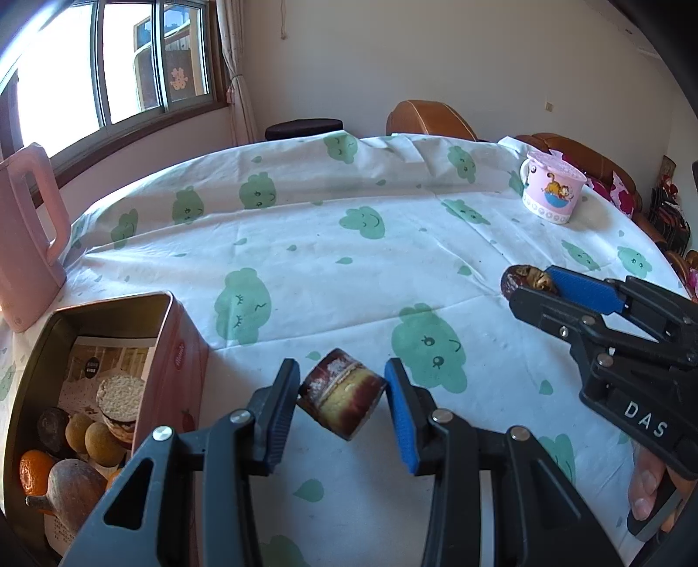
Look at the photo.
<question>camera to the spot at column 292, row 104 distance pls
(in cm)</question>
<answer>183.2</answer>
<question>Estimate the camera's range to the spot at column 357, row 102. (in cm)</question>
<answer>181.0</answer>
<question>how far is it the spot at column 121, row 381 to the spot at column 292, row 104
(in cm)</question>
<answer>245.7</answer>
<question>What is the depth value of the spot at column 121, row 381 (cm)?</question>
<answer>9.8</answer>
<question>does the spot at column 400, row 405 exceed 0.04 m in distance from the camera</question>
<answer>Yes</answer>
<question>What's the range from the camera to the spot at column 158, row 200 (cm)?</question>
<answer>26.1</answer>
